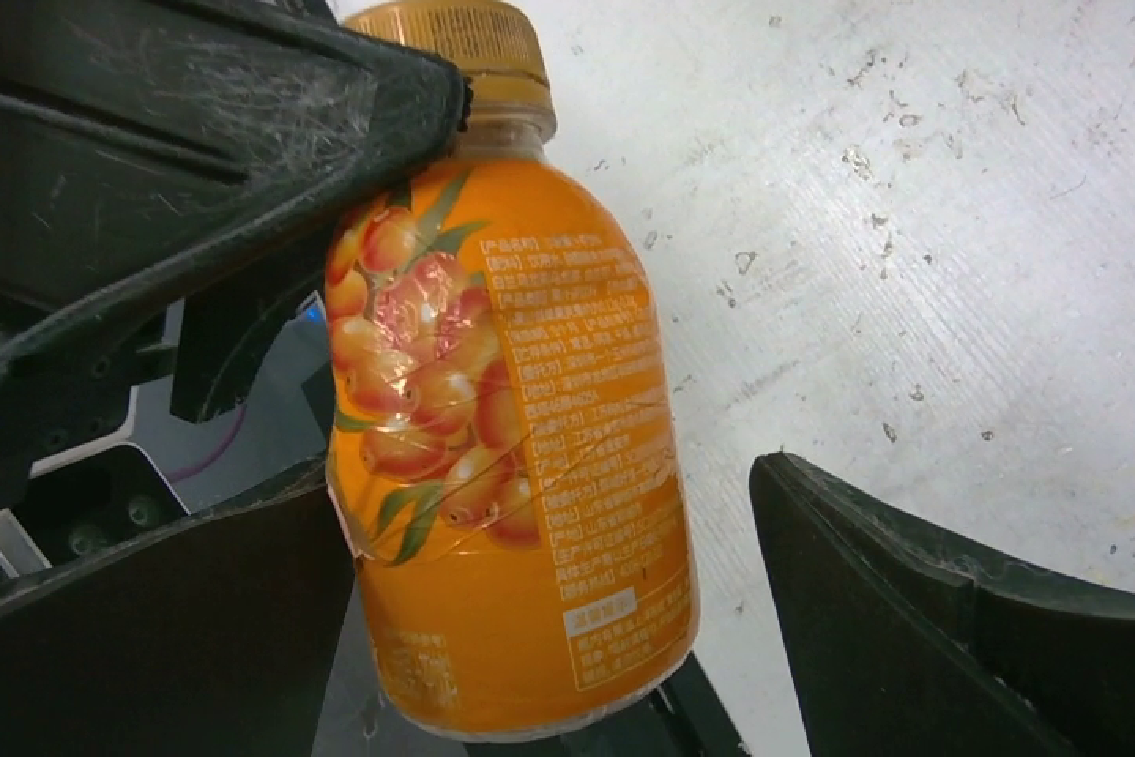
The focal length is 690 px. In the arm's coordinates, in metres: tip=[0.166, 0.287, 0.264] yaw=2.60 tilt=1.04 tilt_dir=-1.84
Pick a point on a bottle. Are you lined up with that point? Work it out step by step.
Bottle: pixel (506, 473)
Going straight down, the gripper lands at: (559, 461)
Offset right in the image ≈ 0.014 m (measured in the arm's xy plane; from this camera angle, the point appears left of the landing spot)
Offset up in the image ≈ -0.001 m
Image right, in the arm's axes = (cos(yaw), sin(yaw)) = (cos(2.60), sin(2.60)) = (-0.857, 0.516)
Image up, in the arm's axes = (-sin(yaw), cos(yaw)) = (-0.516, -0.857)
Move = offset right × image right + offset up × image up = 0.014 × (-0.857, 0.516) + (-0.001) × (-0.516, -0.857) = (-0.011, 0.008) m
Goal = tip + move = (0.166, 0.287) + (-0.011, 0.008) = (0.155, 0.295) m
Length of the move = √((-0.011)² + 0.008²) = 0.014 m
Lined up (within 0.02 m)? 0.014 < 0.02, so yes
